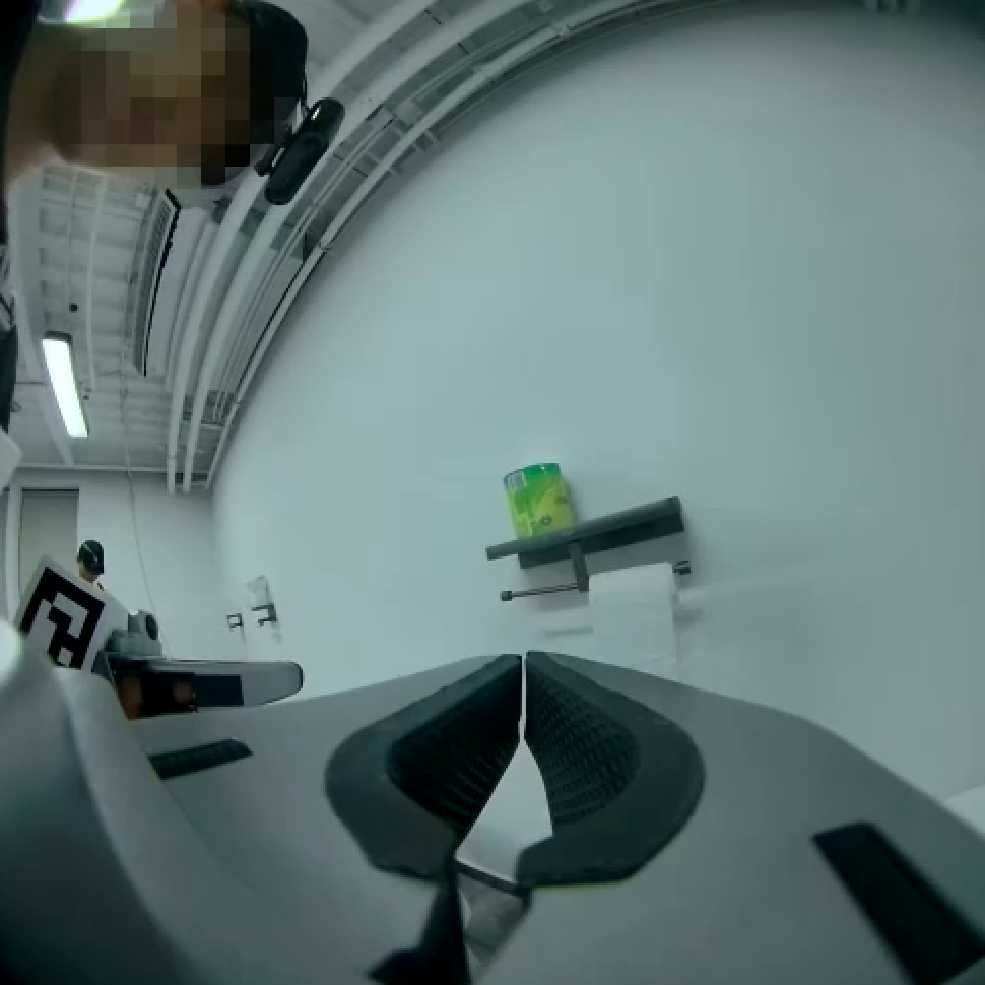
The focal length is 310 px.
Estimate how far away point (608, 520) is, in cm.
37.7
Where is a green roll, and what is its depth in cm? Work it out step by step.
Position in the image: (537, 500)
Opposite edges: (529, 465), (546, 532)
Span in pixels = √((546 − 529)² + (532 − 465)²) = 69 px
Real span ≈ 9.9 cm
Depth = focal length × real span / span in pixels = 310 × 9.9 / 69 = 44.5 cm
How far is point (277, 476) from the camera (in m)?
1.21
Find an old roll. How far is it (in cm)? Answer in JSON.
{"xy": [636, 592], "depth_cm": 35.7}
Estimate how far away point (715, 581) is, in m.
0.39
